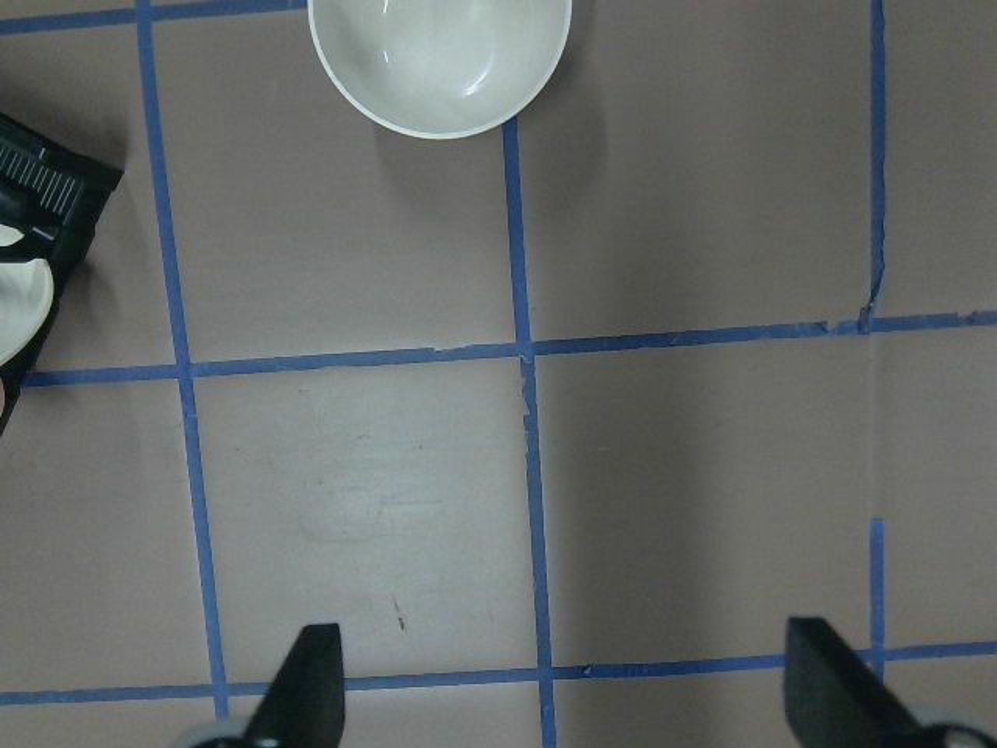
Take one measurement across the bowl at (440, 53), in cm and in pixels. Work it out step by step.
Actual size: about 13.4 cm
Opposite edges: (324, 70), (555, 70)
Size in the image = 555 - 324 = 231 px
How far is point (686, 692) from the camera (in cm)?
52.6
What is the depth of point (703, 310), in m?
0.494
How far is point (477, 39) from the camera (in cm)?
46.9
